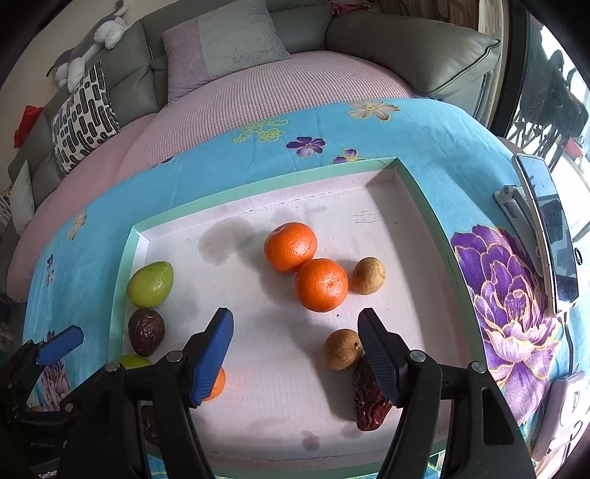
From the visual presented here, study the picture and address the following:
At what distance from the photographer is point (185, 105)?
1.451ft

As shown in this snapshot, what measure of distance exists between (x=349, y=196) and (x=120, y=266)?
0.788 ft

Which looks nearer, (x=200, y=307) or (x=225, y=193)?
(x=200, y=307)

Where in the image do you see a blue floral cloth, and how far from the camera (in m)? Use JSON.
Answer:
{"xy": [435, 125], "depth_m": 0.236}

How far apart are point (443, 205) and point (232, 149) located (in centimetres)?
26.6

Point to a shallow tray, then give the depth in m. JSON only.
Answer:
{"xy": [424, 206], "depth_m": 0.156}

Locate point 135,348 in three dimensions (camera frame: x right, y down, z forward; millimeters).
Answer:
(-136, 81, 146)

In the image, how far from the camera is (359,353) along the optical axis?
0.121 m

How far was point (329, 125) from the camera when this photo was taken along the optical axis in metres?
0.267

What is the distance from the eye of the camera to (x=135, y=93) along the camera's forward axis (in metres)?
0.570

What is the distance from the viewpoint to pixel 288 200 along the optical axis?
20.9 centimetres

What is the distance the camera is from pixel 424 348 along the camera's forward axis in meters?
0.129

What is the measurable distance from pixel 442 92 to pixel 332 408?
53.9 centimetres

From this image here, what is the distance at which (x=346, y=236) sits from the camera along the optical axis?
182 mm

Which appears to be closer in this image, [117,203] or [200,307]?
[200,307]

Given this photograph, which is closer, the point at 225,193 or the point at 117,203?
the point at 225,193

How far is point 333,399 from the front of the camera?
126 millimetres

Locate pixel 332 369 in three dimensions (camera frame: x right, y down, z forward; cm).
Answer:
(2.6, 7.8, 13.7)

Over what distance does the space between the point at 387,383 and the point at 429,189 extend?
18.9 centimetres

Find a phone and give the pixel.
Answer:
[549,236]
